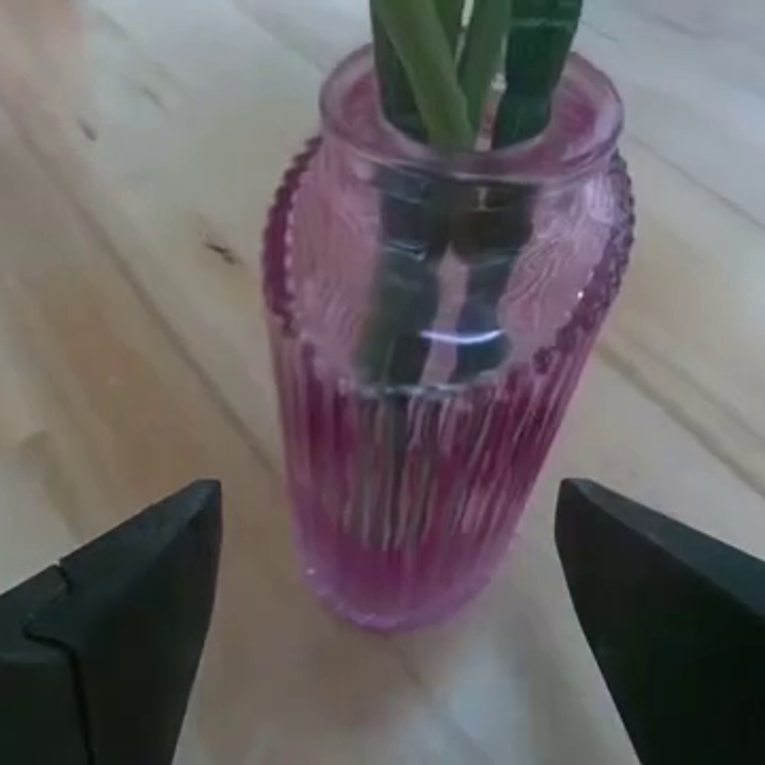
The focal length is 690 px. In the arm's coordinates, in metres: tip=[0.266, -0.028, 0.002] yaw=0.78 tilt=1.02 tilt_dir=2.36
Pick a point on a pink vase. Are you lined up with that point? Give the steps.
Pink vase: at (451, 338)
Going straight down, the gripper lands at: (391, 502)
Offset right in the picture ≈ 0.004 m
Offset up in the picture ≈ -0.004 m
Picture right, in the arm's axes = (cos(yaw), sin(yaw)) = (cos(0.78), sin(0.78)) = (0.711, 0.703)
Picture up, in the arm's axes = (-sin(yaw), cos(yaw)) = (-0.703, 0.711)
Move = offset right · picture right + offset up · picture up = 0.004 · (0.711, 0.703) + (-0.004) · (-0.703, 0.711) = (0.006, 0.000) m
New position = tip + move = (0.266, -0.028) + (0.006, 0.000) = (0.272, -0.028) m
Length of the move = √(0.006² + 0.000²) = 0.006 m
Lined up (within 0.02 m)? 0.006 < 0.02, so yes
